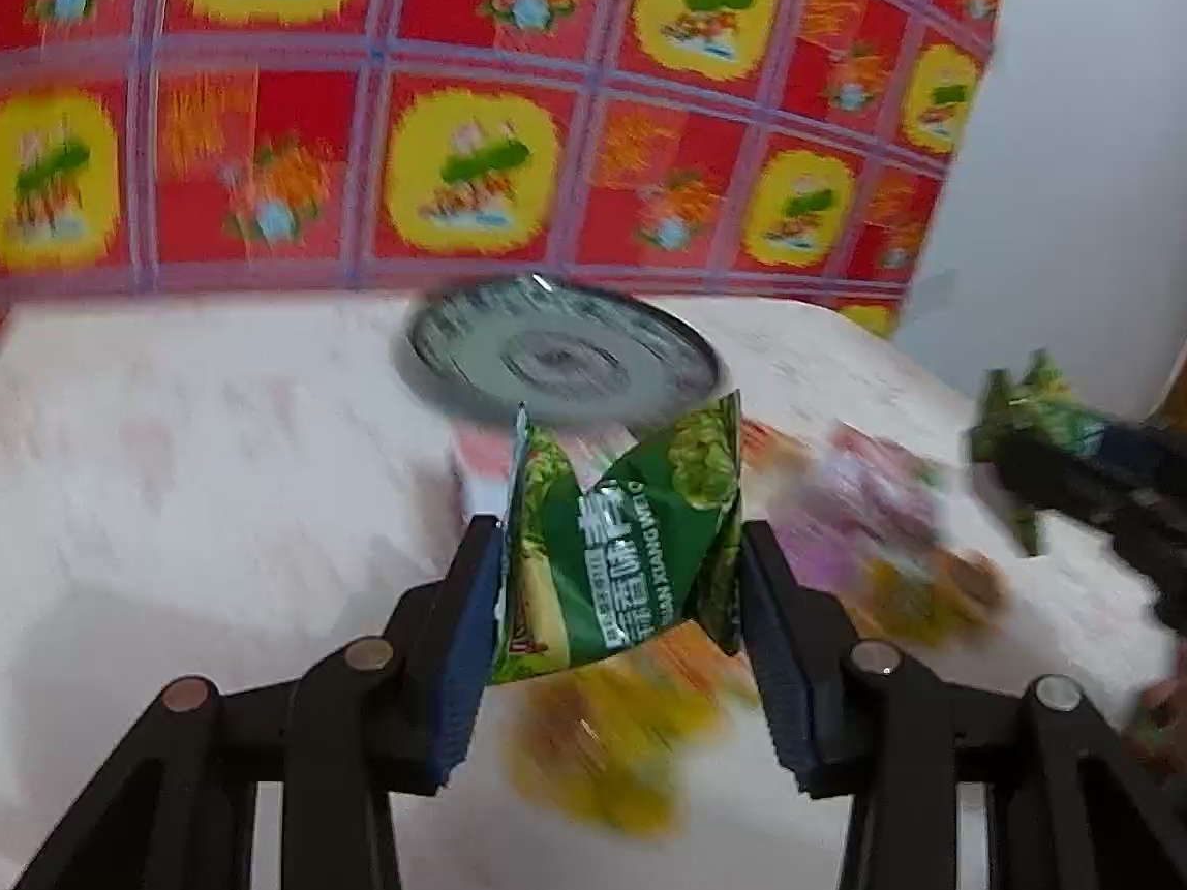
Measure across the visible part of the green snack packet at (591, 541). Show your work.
True size ≈ 4.5 cm
Edges: (508, 554), (740, 520)
Apparent size = sqrt((740 - 508)^2 + (554 - 520)^2) = 234 px
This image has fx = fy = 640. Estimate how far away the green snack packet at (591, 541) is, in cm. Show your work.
Distance from the camera = focal length * true size / apparent size = 640 * 4.5 / 234 = 12.3 cm
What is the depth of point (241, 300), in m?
0.342
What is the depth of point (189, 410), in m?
0.244
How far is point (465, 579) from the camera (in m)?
0.099
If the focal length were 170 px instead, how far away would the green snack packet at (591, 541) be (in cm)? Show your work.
Distance from the camera = focal length * true size / apparent size = 170 * 4.5 / 234 = 3.3 cm
